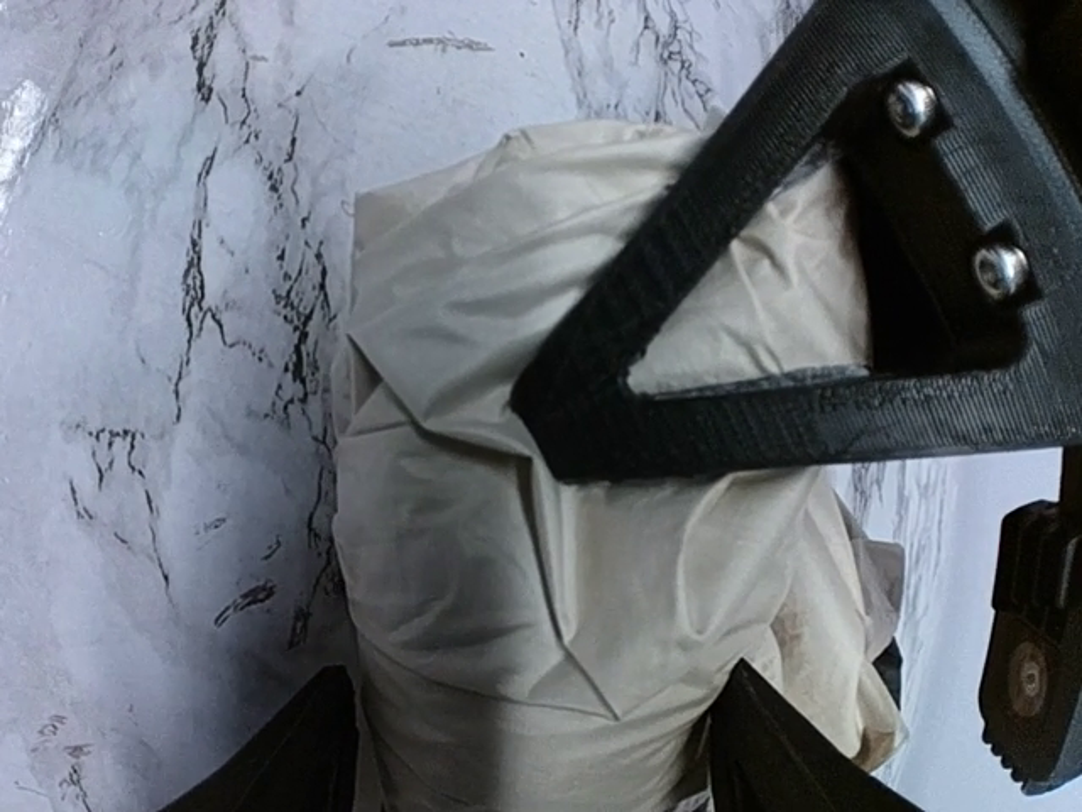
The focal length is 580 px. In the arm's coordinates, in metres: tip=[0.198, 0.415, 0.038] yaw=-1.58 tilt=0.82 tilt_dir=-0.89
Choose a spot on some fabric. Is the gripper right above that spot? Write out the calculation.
Fabric: pixel (553, 630)
Where the gripper would land: (533, 697)
Offset right in the picture ≈ -0.013 m, ignoring height (the point only appears right of the landing spot because of the viewpoint)
Offset up in the picture ≈ 0.023 m
Picture right, in the arm's axes = (cos(yaw), sin(yaw)) = (cos(-1.58), sin(-1.58)) = (-0.009, -1.000)
Picture up, in the arm's axes = (-sin(yaw), cos(yaw)) = (1.000, -0.009)
Move = offset right × picture right + offset up × picture up = -0.013 × (-0.009, -1.000) + 0.023 × (1.000, -0.009) = (0.023, 0.013) m
New position = tip + move = (0.198, 0.415) + (0.023, 0.013) = (0.221, 0.428) m
Length of the move = √(0.023² + 0.013²) = 0.026 m
Lined up (within 0.02 m)? 0.026 ≥ 0.02, so no
